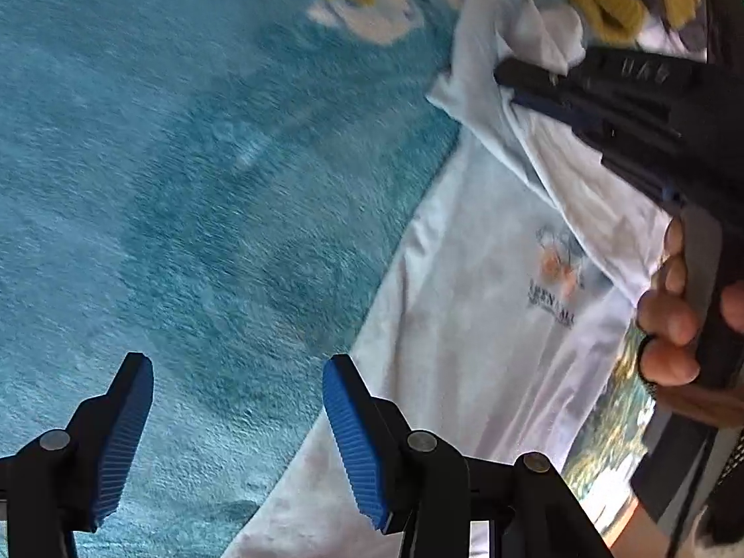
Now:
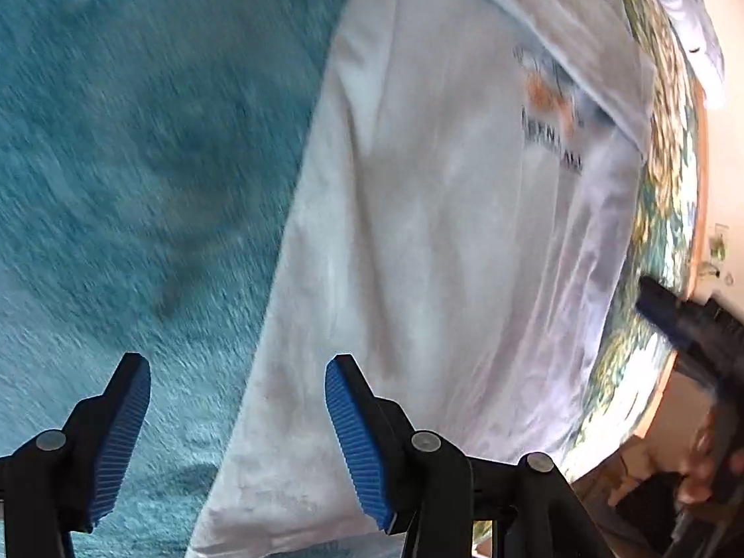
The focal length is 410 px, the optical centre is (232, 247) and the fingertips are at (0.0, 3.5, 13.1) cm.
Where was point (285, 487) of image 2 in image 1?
[299, 527]
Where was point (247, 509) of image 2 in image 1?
[269, 538]
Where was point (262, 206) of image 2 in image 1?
[335, 340]
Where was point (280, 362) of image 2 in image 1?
[322, 442]
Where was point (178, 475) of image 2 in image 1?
[229, 506]
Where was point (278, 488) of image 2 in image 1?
[294, 526]
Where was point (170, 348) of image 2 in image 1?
[255, 421]
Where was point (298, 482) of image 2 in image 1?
[309, 525]
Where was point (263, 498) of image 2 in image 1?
[282, 532]
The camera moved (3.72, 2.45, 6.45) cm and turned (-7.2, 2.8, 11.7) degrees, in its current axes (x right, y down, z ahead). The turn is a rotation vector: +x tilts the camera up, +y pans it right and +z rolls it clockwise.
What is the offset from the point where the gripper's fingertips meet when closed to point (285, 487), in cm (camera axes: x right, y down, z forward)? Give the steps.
Same point in image 1: (299, 527)
Lens distortion: too large to triangulate
Depth ~ 15.6 cm
Right of the camera ~ 2.3 cm
Down from the camera ~ 10.5 cm
From the fingertips = (right, down, depth) - fingertips = (2.3, 10.5, 15.6) - (0.0, 3.5, 13.1) = (2.3, 7.0, 2.5) cm
Between the fingers? no
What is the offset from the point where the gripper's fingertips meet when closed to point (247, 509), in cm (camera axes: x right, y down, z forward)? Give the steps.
Same point in image 1: (269, 538)
Lens distortion: too large to triangulate
Depth ~ 15.5 cm
Right of the camera ~ 0.7 cm
Down from the camera ~ 11.6 cm
From the fingertips = (right, down, depth) - fingertips = (0.7, 11.6, 15.5) - (0.0, 3.5, 13.1) = (0.7, 8.1, 2.4) cm
Between the fingers? no
